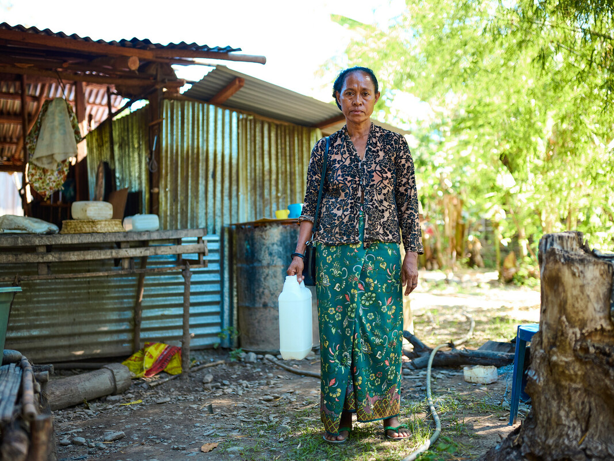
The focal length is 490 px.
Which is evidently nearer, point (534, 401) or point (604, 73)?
point (534, 401)

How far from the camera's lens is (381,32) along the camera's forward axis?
9.71 metres

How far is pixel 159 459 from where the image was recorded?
9.08 feet

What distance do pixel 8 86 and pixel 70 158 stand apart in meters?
3.14

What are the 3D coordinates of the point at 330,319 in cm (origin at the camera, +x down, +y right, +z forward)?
(48, 12, 266)

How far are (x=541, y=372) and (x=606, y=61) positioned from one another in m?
3.49

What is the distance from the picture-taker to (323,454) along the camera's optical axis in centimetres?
260

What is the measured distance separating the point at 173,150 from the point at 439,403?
13.6 feet

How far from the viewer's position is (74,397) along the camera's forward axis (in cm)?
382

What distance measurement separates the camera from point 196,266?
481 centimetres

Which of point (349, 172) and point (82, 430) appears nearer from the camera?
point (349, 172)

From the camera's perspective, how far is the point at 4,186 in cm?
1388

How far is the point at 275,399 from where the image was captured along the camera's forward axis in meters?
3.98

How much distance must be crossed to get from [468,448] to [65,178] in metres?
5.21

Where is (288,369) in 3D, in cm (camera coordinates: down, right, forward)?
(140, -19, 494)

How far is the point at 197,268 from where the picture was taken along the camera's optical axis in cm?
574

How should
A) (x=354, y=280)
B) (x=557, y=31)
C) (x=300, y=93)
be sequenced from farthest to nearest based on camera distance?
1. (x=300, y=93)
2. (x=557, y=31)
3. (x=354, y=280)

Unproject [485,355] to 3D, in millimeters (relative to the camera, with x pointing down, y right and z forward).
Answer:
(1059, 1514, 4152)

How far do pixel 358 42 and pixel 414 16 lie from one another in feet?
13.4

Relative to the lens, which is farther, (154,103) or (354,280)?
(154,103)

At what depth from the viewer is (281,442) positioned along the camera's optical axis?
2.91 m

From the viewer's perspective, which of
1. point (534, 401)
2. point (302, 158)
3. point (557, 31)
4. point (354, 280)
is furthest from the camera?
point (302, 158)

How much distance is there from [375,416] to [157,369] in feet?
9.16
